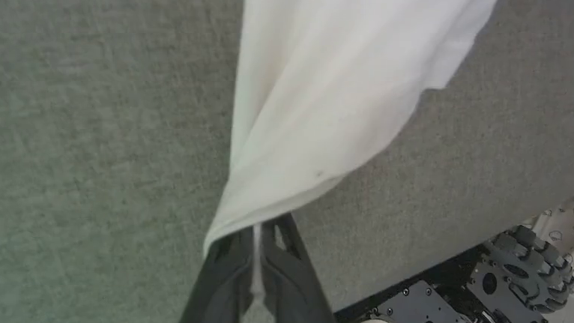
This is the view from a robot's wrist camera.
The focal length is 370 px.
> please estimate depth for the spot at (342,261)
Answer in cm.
15
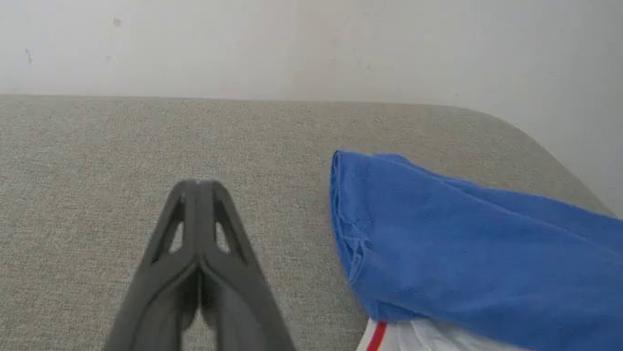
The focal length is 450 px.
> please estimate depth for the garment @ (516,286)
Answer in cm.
24
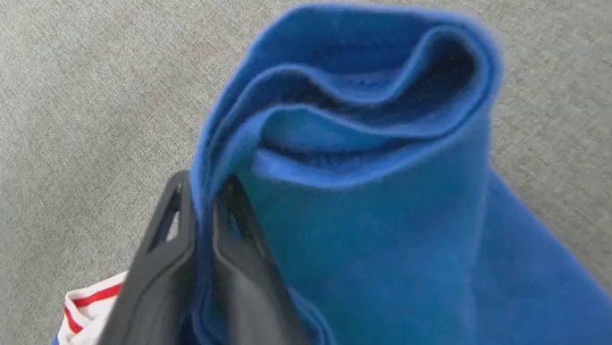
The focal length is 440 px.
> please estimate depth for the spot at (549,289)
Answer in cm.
16
